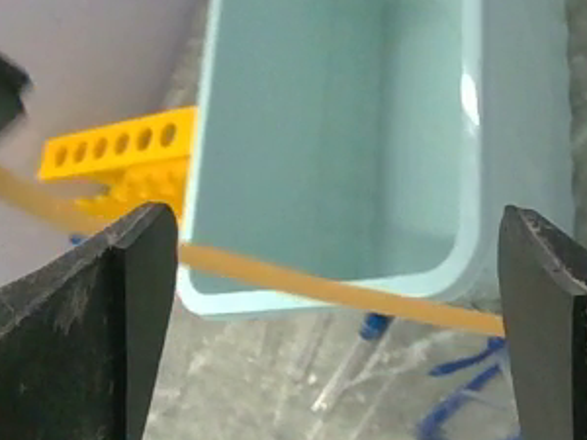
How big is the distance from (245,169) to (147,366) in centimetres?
41.9

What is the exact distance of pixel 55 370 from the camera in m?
0.096

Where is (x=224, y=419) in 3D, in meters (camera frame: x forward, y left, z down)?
(0.678, 0.051, 0.150)

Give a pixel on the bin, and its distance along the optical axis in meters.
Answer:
(388,85), 0.630 meters

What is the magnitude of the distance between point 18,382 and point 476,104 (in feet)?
1.078

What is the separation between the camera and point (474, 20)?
0.399 metres

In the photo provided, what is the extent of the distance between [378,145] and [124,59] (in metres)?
0.327

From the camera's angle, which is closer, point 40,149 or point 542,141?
point 542,141

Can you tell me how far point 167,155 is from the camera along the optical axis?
0.656m

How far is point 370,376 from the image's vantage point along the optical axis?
1.918 ft

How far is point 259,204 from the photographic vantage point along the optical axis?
1.817ft

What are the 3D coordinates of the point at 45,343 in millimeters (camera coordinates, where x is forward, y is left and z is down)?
(94, 26, 13)

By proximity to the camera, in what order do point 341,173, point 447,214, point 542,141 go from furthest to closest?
1. point 341,173
2. point 447,214
3. point 542,141

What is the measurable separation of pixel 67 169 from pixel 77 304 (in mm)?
681

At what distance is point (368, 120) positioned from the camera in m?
0.626

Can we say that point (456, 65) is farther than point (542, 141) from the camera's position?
Yes

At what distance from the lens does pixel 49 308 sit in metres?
0.098

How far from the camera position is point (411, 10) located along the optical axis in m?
0.630
